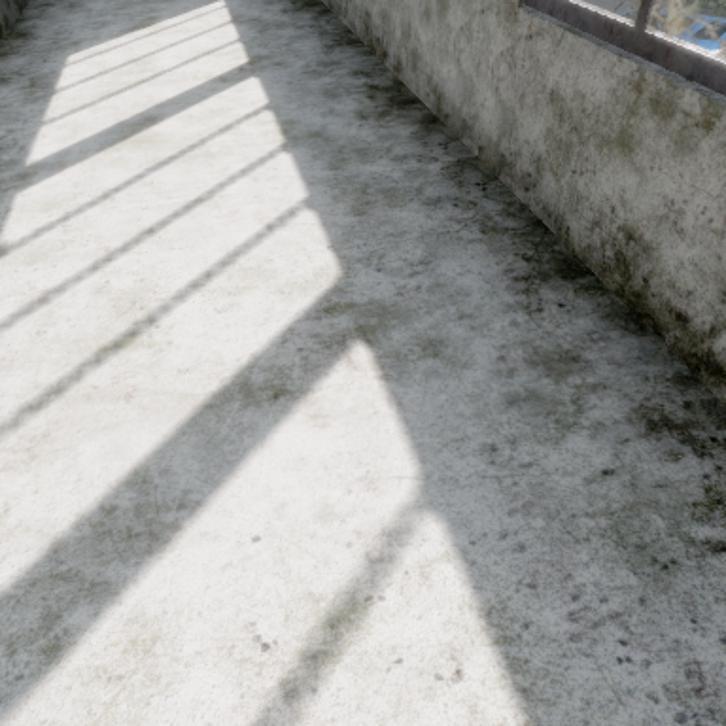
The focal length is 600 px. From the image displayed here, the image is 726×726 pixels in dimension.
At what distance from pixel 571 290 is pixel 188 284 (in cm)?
157

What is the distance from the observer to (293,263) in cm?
266

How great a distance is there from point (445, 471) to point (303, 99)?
10.5 ft

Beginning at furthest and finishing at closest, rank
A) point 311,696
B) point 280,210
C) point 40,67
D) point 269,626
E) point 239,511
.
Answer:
1. point 40,67
2. point 280,210
3. point 239,511
4. point 269,626
5. point 311,696

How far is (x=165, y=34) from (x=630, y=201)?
5.04m

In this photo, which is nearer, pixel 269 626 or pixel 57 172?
pixel 269 626

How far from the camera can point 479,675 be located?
149cm

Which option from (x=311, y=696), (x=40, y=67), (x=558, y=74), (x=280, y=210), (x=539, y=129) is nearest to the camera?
(x=311, y=696)

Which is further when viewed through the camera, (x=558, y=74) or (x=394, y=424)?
(x=558, y=74)

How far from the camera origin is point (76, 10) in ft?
21.1

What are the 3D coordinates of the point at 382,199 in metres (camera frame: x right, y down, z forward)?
(0.09, -0.84, 3.07)

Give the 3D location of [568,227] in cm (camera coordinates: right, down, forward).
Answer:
(86, -59, 271)

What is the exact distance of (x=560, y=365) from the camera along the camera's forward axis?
7.28 feet

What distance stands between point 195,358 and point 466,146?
2.15m

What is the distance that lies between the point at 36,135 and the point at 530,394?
11.9 ft

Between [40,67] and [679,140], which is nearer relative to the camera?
[679,140]

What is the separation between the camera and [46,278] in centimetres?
257

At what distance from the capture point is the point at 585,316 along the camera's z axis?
2.41m

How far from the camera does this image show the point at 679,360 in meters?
2.25

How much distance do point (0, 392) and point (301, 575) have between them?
4.30 ft

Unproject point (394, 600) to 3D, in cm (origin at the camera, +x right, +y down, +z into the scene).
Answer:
(6, 59, 160)

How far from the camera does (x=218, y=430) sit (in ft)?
6.46

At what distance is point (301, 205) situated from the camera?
3033 mm
